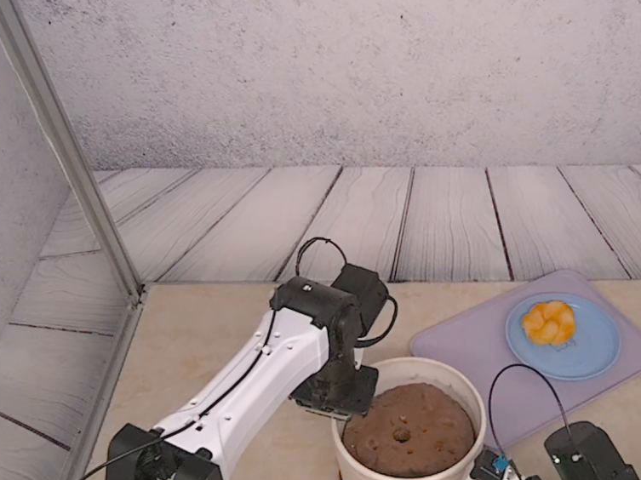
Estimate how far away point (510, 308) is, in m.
1.16
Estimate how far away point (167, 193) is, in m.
1.12
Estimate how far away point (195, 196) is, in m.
1.12
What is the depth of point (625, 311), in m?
1.18
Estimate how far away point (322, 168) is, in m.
1.08
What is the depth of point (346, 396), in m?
0.77
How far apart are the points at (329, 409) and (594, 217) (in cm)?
65.2
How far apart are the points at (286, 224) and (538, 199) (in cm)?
45.3
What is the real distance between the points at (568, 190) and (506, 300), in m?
0.23
